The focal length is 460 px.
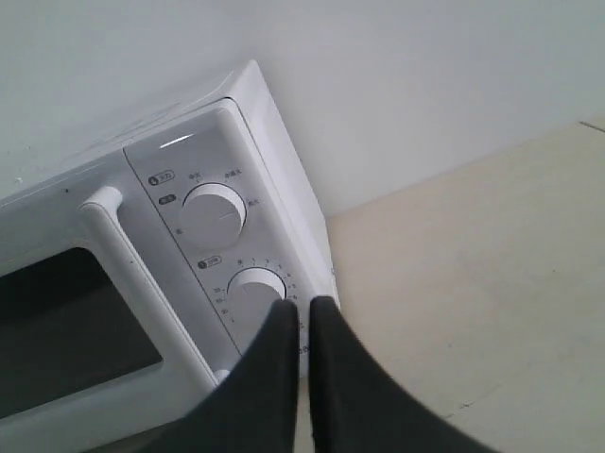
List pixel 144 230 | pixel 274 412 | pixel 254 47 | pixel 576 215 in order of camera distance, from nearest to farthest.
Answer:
pixel 274 412
pixel 144 230
pixel 576 215
pixel 254 47

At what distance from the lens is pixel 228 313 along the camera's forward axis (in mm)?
375

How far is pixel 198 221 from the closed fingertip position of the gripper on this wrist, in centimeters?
22.1

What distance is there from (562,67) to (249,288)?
21.29 inches

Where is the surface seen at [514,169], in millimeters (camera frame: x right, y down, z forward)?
(286, -51, 628)

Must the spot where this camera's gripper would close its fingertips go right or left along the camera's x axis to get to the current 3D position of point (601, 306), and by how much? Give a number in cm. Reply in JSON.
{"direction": "right", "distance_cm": 23.6}

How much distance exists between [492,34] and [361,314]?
1.306 feet

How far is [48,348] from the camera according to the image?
1.302 feet

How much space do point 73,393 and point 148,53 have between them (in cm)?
39.6

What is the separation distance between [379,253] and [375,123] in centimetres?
18.8

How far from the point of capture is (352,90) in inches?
24.55

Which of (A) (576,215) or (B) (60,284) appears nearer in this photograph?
(B) (60,284)

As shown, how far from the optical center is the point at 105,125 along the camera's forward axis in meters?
0.564

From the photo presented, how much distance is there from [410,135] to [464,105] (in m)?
0.081

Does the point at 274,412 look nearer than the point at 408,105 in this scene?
Yes

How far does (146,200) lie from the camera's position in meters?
0.334

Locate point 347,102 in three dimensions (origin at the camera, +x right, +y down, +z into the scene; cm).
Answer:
(6.3, -14.3, 63.1)

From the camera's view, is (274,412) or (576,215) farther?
(576,215)

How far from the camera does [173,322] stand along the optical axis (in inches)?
13.42

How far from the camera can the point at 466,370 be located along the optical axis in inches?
14.53

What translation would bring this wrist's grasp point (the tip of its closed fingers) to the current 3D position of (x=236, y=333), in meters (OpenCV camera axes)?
(-0.054, 0.070, 0.264)

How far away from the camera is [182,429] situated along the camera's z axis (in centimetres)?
6.4

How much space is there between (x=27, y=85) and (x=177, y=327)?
43.4 centimetres

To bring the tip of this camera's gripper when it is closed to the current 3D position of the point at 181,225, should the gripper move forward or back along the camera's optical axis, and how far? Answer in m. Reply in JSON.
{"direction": "forward", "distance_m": 0.211}

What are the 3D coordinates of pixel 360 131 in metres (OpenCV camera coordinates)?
(0.084, -0.107, 0.651)

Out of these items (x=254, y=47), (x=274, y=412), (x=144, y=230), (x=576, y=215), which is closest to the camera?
(x=274, y=412)

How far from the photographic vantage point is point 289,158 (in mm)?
520
